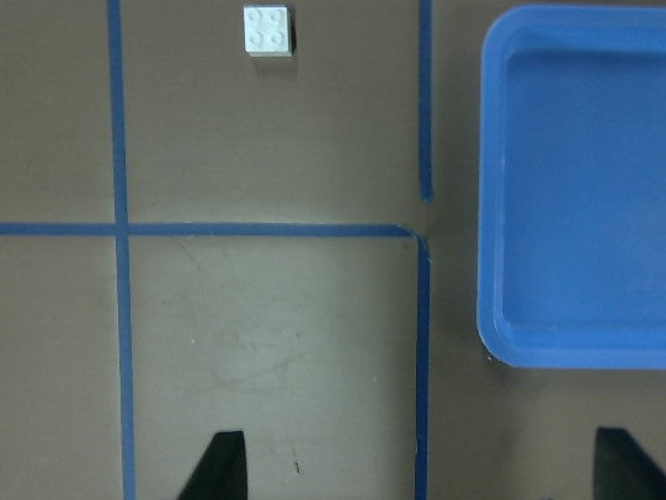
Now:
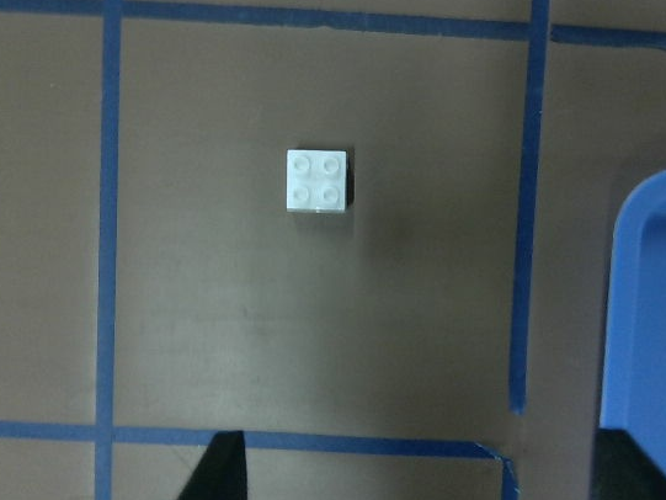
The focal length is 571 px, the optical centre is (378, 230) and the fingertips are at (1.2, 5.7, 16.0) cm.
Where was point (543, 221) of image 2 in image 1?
[437, 59]
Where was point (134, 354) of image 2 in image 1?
[141, 168]
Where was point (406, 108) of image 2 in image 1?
out of view
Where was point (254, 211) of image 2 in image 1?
[223, 56]
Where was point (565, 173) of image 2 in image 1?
[451, 21]
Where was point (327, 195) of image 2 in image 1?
[274, 39]
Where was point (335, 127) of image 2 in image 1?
out of view
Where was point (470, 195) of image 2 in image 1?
[383, 40]
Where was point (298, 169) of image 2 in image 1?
[252, 20]
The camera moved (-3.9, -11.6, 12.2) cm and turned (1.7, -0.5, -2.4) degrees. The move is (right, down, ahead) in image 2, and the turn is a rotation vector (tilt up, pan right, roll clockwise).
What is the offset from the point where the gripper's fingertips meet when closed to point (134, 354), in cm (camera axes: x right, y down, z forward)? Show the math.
Same point in image 1: (141, 168)
Lens distortion: small
With the camera's turn undone = (141, 168) rotated by (-1.7, 0.5, 2.4) degrees = (150, 176)
Parallax in y = 176 - 354 = -178 px
Pixels from centre = 176 - 230 = -54 px
Depth = (focal length * move down - pixels from centre * move ahead) / parallax = (571 * (-11.6) - (-54) * 12.2) / (-178) = (-6623.6 - (-658.8)) / (-178) = -5964.8 / (-178) = 33.5 cm
Right of the camera = (x - centre x) * depth / focal length = (134 - 378) * 33.5 / 571 = -14.3 cm
Down from the camera = (y - centre y) * depth / focal length = (354 - 230) * 33.5 / 571 = 7.3 cm
From the fingertips = (right, down, depth) - fingertips = (-14.3, 7.3, 33.5) - (1.2, 5.7, 16.0) = (-15.5, 1.6, 17.5) cm
Is that point where the fingertips would close? no
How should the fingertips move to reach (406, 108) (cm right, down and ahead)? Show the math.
Same point in image 1: out of view, so can't triangulate
Depth: about 32.6 cm
Right of the camera = (x - centre x) * depth / focal length = (406 - 378) * 32.6 / 571 = 1.6 cm
Down from the camera = (y - centre y) * depth / focal length = (108 - 230) * 32.6 / 571 = -7.0 cm
From the fingertips = (right, down, depth) - fingertips = (1.6, -7.0, 32.6) - (1.2, 5.7, 16.0) = (0.4, -12.7, 16.6) cm
Is that point where the fingertips would close? no
